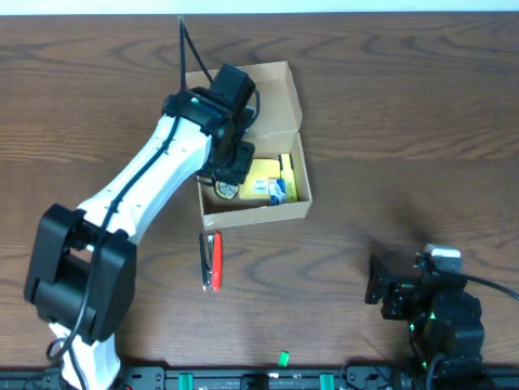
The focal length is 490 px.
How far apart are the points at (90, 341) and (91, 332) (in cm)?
3.2
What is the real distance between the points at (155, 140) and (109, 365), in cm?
32.1
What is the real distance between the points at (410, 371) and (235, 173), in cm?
37.8
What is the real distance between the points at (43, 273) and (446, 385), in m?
0.48
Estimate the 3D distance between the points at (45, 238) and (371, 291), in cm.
48.4
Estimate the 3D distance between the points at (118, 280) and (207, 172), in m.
0.34
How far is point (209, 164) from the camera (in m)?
0.72
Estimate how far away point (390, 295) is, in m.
0.72
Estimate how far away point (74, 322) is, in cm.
48.2
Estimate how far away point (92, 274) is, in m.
0.45
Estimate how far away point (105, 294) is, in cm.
45.7
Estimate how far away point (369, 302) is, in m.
0.76
